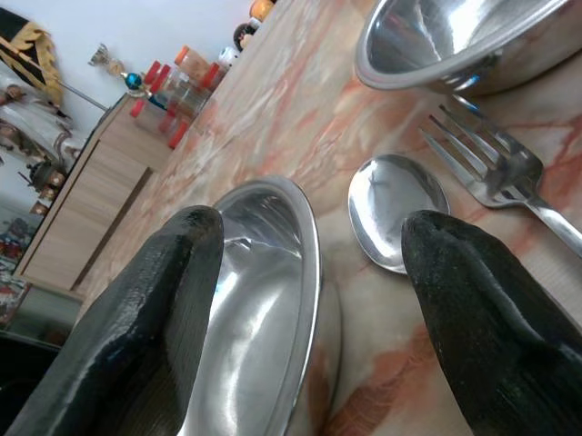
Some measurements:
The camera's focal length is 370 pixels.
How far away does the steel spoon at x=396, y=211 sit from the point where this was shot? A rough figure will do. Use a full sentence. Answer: The steel spoon at x=396, y=211 appears at a camera distance of 14 centimetres.
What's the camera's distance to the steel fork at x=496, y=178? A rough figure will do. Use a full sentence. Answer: From where the picture was taken, the steel fork at x=496, y=178 is about 13 centimetres away.
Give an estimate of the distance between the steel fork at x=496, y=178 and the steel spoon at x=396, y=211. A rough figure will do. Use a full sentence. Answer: The steel fork at x=496, y=178 and the steel spoon at x=396, y=211 are 4 centimetres apart.
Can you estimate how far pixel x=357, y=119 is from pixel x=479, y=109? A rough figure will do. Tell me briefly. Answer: Straight-line distance, pixel x=479, y=109 to pixel x=357, y=119: 10 centimetres.
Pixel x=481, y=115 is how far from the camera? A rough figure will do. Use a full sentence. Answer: In camera coordinates, pixel x=481, y=115 has a depth of 14 centimetres.
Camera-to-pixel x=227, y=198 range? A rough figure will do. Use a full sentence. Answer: The camera sees pixel x=227, y=198 at a depth of 20 centimetres.
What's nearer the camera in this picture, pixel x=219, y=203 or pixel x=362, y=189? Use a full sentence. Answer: Weighing pixel x=219, y=203 against pixel x=362, y=189 for camera distance, the nearer is pixel x=362, y=189.
